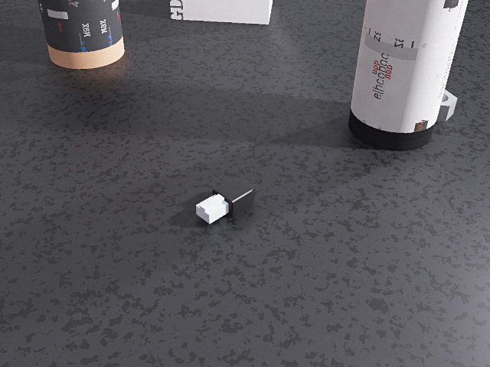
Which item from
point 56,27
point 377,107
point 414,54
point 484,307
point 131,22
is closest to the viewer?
point 484,307

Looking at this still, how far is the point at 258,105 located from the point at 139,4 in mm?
244

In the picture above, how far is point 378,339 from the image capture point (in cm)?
25.9

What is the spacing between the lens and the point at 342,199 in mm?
340

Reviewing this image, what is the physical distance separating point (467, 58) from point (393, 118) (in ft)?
0.598

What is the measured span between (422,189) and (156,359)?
196 mm

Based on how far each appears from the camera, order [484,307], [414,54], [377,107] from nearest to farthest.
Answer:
[484,307] < [414,54] < [377,107]

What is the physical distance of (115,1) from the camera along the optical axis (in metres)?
0.465

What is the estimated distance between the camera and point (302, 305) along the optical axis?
0.274 metres

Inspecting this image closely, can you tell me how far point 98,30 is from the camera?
458mm

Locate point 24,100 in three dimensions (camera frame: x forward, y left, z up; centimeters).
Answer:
(42.9, 17.0, 6.4)

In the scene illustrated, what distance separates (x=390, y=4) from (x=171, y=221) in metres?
0.181

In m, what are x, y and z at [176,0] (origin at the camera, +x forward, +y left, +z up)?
(0.548, 0.068, 0.181)

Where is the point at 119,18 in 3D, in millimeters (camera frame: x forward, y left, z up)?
(477, 108, 141)

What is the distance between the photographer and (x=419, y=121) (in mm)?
370

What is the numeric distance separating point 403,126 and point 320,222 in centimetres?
9.8

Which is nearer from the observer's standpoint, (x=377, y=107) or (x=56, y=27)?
(x=377, y=107)

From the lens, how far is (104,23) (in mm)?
459

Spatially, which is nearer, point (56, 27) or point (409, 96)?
point (409, 96)

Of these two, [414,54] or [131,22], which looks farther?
[131,22]

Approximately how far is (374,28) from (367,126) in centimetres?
6.8

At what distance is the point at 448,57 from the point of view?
1.143ft

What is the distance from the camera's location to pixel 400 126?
0.370 metres
